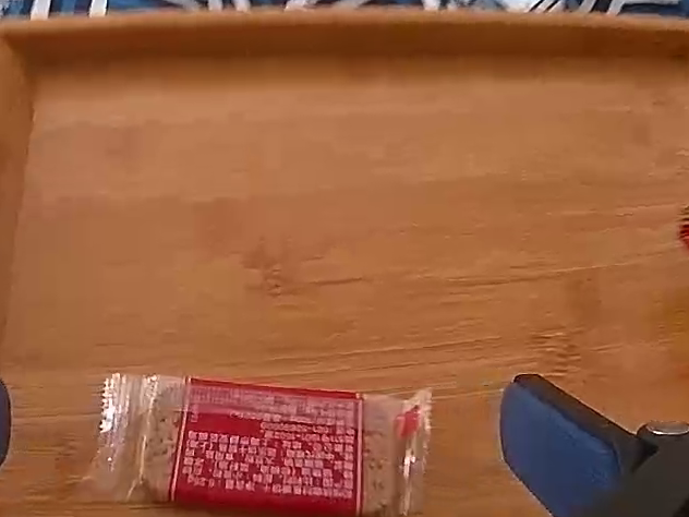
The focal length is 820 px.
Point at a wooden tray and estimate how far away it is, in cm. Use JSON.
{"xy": [329, 199], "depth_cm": 27.7}
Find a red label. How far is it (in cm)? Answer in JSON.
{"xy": [256, 444], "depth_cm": 19.9}
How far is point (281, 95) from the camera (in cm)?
31.4
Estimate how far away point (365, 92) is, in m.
0.318
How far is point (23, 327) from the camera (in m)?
0.231
